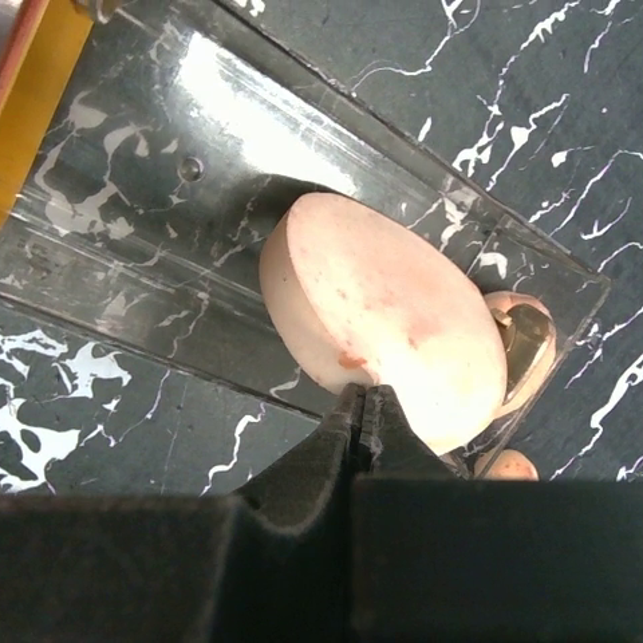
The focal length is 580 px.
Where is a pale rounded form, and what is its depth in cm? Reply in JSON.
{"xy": [381, 318], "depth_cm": 17.1}
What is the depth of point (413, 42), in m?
0.19
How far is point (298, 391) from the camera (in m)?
0.23
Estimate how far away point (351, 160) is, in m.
0.20
